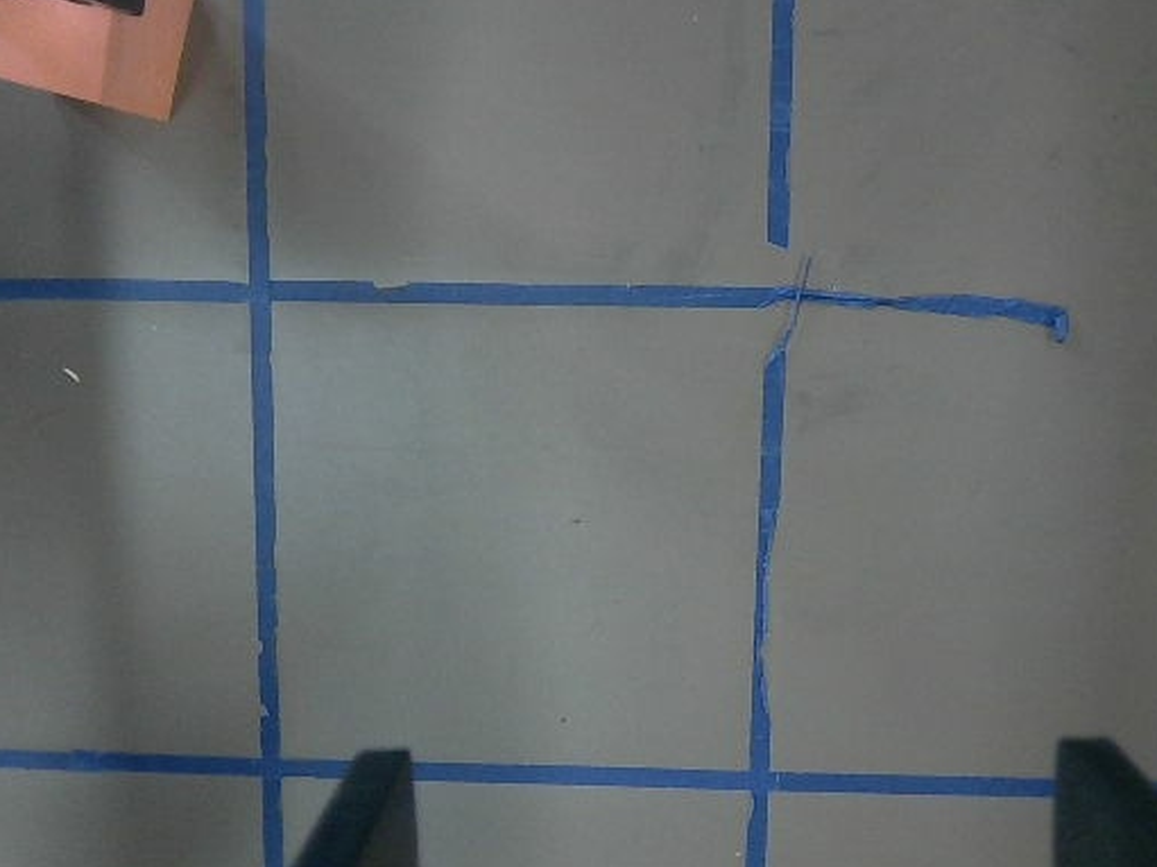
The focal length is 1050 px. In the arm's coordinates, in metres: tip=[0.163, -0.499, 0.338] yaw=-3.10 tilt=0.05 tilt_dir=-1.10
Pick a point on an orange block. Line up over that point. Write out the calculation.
Orange block: at (89, 53)
Spot straight below the gripper: (696, 468)
Offset right in the picture ~ -0.244 m
Offset up in the picture ~ 0.185 m
Picture right, in the arm's axes = (cos(yaw), sin(yaw)) = (cos(-3.10), sin(-3.10)) = (-0.999, -0.042)
Picture up, in the arm's axes = (-sin(yaw), cos(yaw)) = (0.042, -0.999)
Move = offset right * picture right + offset up * picture up = -0.244 * (-0.999, -0.042) + 0.185 * (0.042, -0.999) = (0.252, -0.175) m
Target = tip + move = (0.163, -0.499) + (0.252, -0.175) = (0.415, -0.674) m
Length of the move = sqrt(0.252**2 + (-0.175)**2) = 0.307 m
Lined up before moving (within 0.02 m)? 0.307 >= 0.02, so no
